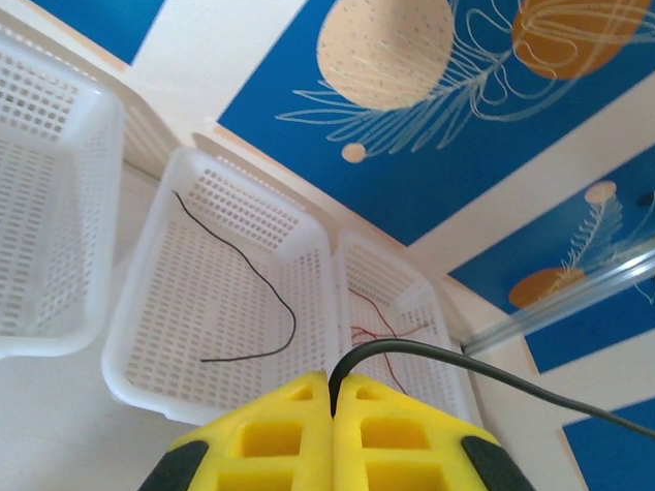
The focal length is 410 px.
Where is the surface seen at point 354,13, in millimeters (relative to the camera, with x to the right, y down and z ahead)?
(33, -277, 482)

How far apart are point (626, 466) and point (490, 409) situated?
27.2 cm

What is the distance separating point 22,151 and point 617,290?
106.0 centimetres

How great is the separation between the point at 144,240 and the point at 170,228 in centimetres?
16.4

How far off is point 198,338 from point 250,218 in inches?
7.90

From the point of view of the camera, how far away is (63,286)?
38.2 centimetres

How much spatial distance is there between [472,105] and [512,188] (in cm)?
18.7

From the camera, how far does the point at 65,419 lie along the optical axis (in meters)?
0.369

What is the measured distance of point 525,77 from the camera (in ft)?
1.794

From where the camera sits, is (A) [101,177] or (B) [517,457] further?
(B) [517,457]

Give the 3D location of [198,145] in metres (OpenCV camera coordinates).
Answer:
(-0.191, -0.149, 0.602)

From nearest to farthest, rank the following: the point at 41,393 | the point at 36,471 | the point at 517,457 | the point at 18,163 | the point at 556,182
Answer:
the point at 36,471 < the point at 41,393 < the point at 18,163 < the point at 556,182 < the point at 517,457

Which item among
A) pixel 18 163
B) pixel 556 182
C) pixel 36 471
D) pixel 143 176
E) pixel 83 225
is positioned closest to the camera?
pixel 36 471

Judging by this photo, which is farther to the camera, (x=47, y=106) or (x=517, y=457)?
(x=517, y=457)

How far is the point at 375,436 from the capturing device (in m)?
0.073

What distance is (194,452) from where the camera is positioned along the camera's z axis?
0.061m

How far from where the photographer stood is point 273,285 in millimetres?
641

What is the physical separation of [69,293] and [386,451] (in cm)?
39.5

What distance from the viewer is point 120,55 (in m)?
0.506

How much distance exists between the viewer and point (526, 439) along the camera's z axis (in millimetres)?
852

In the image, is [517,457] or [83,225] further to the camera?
[517,457]

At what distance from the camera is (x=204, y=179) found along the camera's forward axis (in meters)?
0.566

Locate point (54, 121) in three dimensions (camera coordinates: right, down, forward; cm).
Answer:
(-33.4, -15.2, 49.2)
